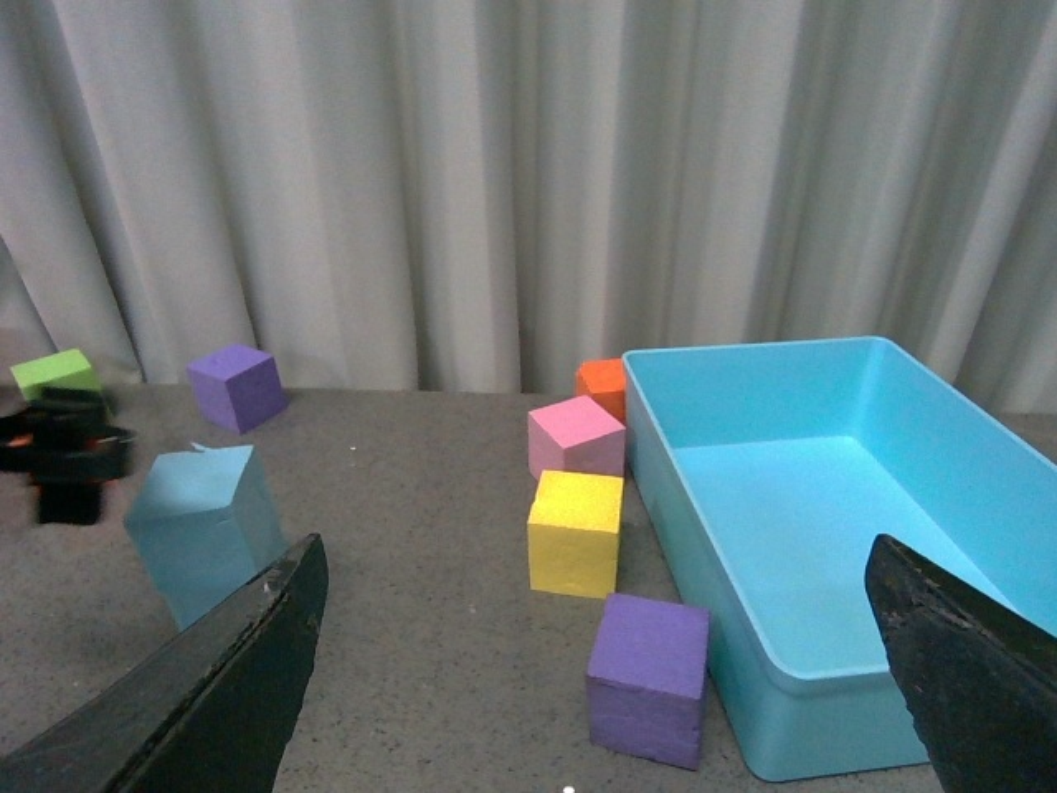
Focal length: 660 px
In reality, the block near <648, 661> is 5.8 cm wide.
